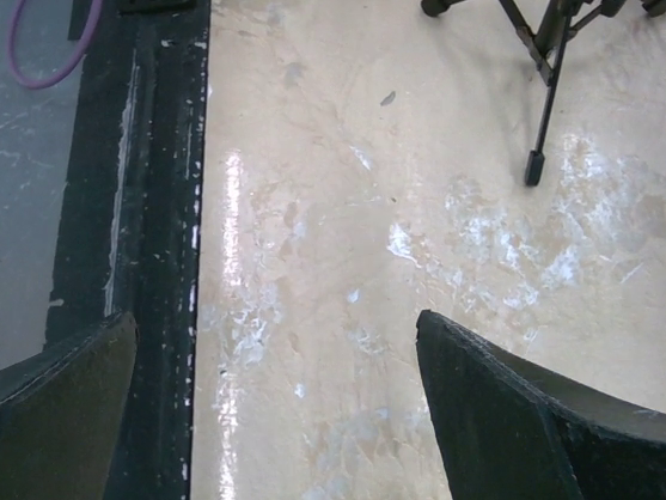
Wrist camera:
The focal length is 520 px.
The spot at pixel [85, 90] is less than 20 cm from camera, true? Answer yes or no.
No.
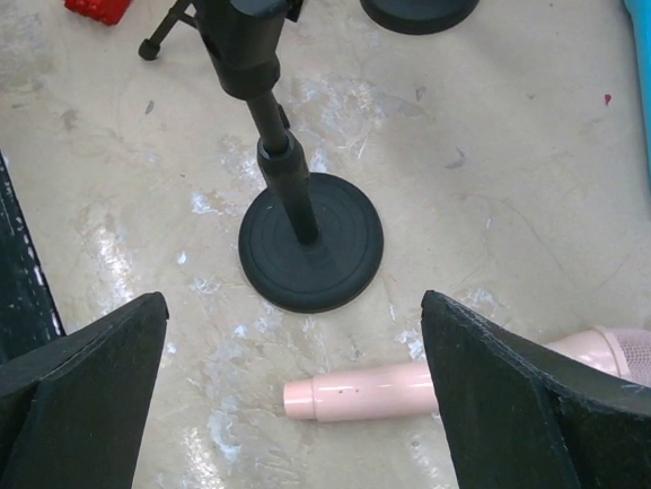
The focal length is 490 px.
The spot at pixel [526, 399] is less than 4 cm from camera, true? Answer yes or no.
No.
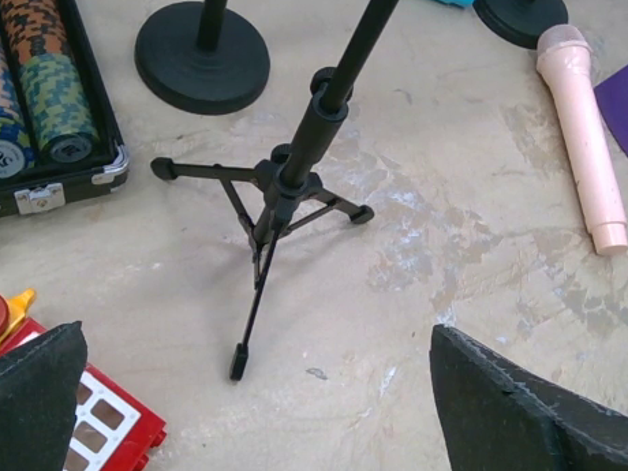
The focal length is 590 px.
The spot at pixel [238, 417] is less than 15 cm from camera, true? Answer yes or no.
No.
